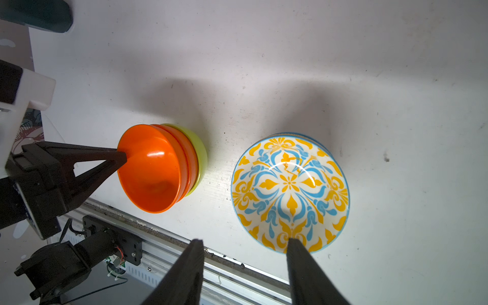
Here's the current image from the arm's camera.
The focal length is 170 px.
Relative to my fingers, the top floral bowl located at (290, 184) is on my right.
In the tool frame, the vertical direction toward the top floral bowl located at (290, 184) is down.
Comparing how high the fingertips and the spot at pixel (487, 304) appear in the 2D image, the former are higher.
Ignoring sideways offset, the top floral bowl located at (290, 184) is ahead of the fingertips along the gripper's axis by 12 cm.
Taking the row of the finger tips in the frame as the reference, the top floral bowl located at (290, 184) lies above it.
